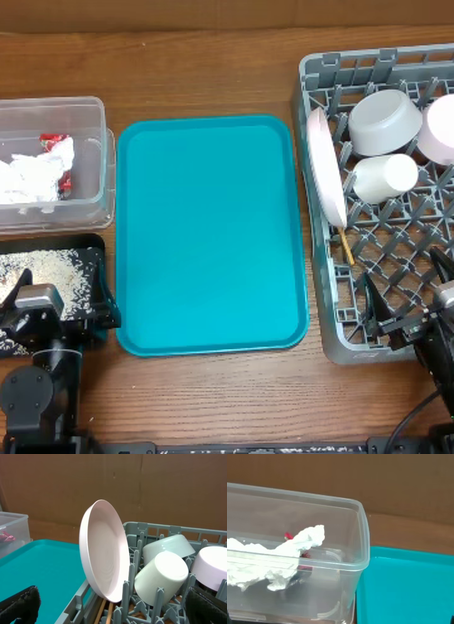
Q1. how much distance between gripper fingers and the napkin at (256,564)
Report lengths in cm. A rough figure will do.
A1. 16

